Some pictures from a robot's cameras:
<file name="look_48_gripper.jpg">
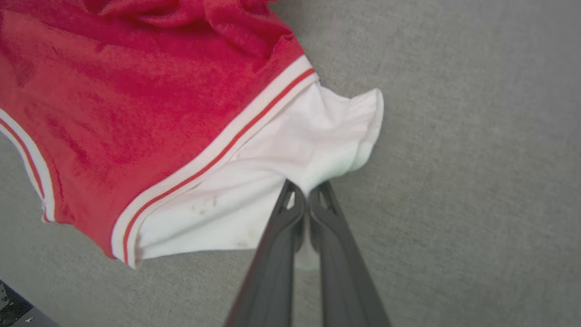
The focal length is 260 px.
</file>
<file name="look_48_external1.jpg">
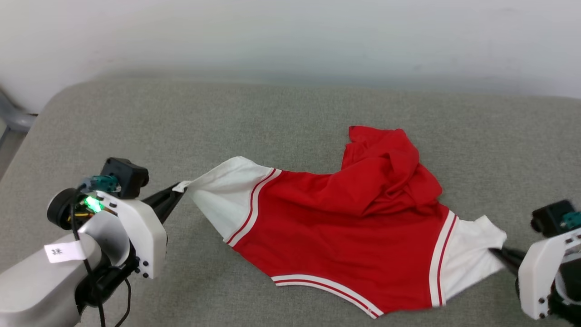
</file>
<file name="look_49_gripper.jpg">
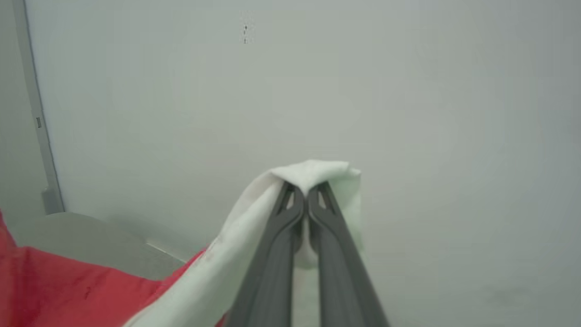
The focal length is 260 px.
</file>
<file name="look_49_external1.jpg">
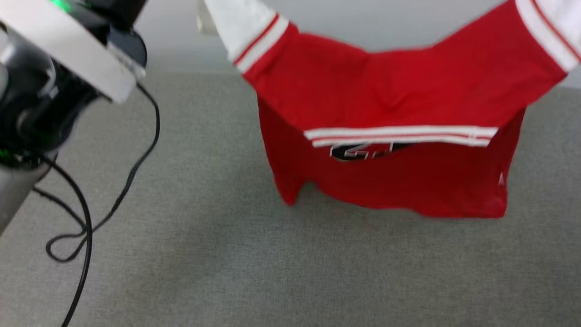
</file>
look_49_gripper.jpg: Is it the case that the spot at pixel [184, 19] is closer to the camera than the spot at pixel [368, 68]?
No.
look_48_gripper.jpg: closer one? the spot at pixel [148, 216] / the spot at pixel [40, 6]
The spot at pixel [148, 216].
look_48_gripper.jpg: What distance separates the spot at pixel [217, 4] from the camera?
5.4 in.
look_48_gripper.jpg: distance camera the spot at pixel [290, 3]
7.0 in.
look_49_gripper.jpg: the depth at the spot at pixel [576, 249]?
16.2 in.
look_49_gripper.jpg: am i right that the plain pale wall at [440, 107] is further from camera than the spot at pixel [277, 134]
No.
